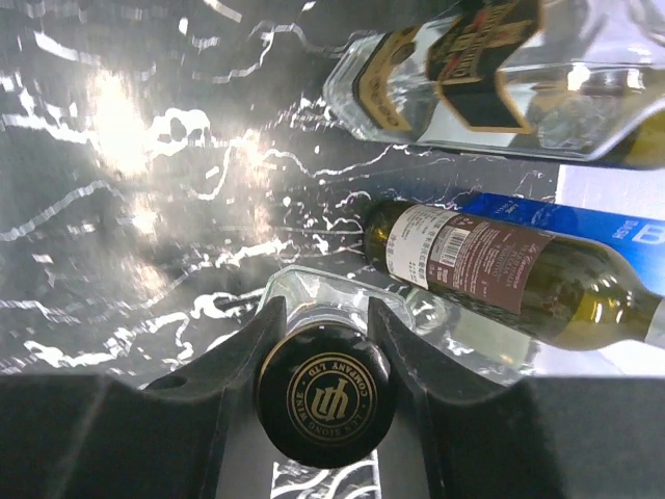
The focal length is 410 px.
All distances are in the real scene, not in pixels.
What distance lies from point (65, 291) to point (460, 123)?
0.260 meters

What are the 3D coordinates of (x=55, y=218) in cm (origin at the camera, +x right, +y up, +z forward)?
(-16.2, 2.0, 23.5)

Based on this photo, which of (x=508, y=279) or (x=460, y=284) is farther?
(x=460, y=284)

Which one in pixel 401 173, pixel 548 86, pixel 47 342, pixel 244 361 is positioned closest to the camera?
pixel 244 361

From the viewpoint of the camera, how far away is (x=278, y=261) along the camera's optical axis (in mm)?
335

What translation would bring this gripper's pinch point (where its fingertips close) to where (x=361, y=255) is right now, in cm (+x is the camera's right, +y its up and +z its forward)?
(2.8, 1.8, 23.9)

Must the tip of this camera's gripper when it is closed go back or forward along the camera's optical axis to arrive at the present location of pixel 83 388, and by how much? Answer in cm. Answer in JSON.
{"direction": "back", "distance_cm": 11.5}

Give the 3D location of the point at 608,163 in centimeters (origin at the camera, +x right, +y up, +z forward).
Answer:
(19.4, 6.3, 28.4)

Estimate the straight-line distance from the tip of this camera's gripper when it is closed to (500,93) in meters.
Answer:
0.140

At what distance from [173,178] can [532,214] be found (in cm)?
33.9

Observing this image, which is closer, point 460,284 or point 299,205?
point 460,284

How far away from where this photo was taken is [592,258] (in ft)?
0.805

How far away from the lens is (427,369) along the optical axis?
0.082m

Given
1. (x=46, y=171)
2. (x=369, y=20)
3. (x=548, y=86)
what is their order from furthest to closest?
1. (x=369, y=20)
2. (x=46, y=171)
3. (x=548, y=86)

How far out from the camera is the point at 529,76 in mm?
188

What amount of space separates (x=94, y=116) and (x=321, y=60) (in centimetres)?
16.6

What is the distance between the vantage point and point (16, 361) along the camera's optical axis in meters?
0.242

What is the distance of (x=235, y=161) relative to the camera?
0.291m

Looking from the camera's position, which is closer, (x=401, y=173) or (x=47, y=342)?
(x=47, y=342)

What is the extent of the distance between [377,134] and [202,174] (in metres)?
0.136

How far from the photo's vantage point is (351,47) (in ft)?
1.038

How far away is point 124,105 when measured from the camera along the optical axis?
241mm

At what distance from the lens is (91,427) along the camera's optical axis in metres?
0.033

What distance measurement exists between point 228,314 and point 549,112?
0.827ft

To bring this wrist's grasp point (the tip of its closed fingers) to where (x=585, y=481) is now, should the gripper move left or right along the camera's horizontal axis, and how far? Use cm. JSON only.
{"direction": "right", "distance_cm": 2.0}

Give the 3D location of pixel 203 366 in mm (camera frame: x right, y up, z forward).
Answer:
(-26, -23, 82)

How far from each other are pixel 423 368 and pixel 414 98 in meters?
0.203
